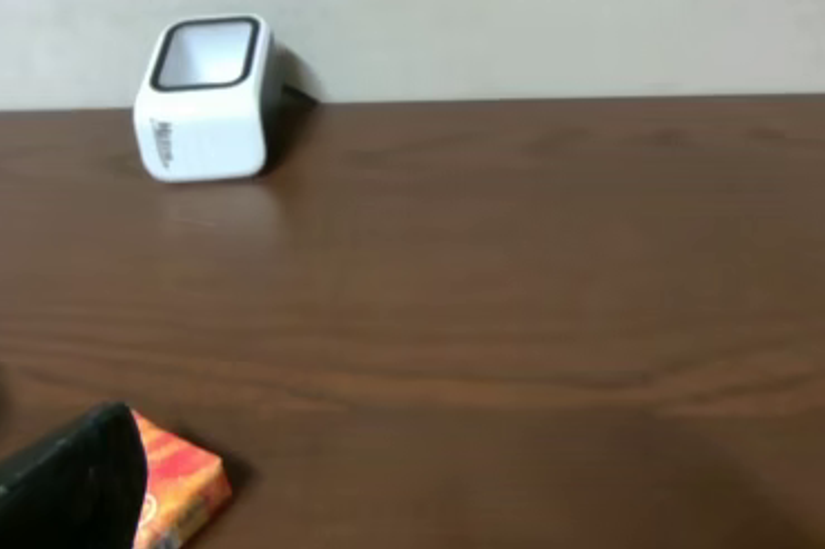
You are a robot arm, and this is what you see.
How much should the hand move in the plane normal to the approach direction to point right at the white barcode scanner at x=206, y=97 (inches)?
left: 7.7 in; down: 2.9 in

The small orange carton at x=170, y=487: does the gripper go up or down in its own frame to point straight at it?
down

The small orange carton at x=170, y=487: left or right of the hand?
left

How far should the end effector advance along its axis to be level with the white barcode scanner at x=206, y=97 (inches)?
15.4 in

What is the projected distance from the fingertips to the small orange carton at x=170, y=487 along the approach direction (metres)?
0.119 m

